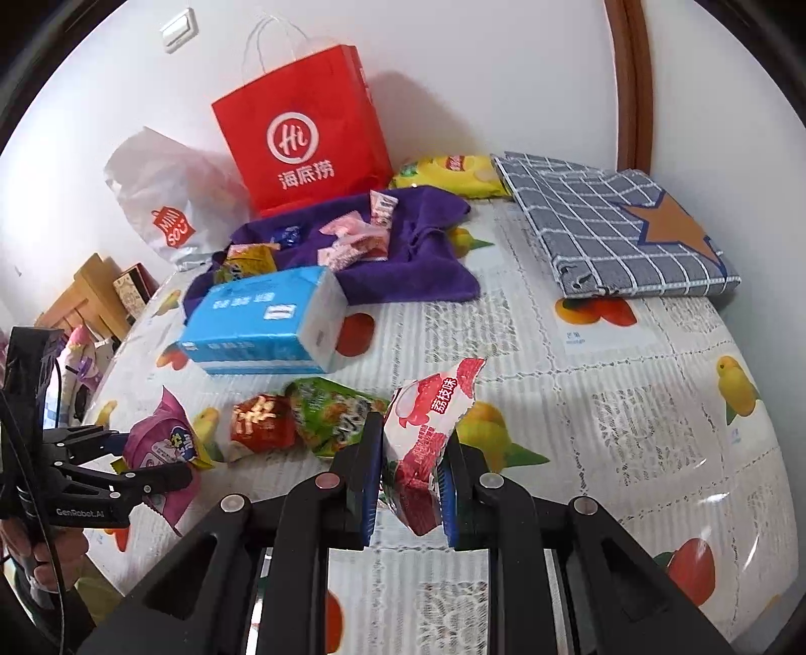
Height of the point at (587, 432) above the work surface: 0.0 cm
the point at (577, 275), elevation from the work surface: 2.4 cm
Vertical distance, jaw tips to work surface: 7.4 cm
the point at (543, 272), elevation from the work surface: 0.0 cm
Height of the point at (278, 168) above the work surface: 11.4 cm
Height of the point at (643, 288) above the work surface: 1.7 cm
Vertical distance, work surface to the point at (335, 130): 14.6 cm
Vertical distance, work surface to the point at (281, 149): 14.3 cm
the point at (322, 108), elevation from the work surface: 18.4 cm
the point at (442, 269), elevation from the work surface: 2.4 cm
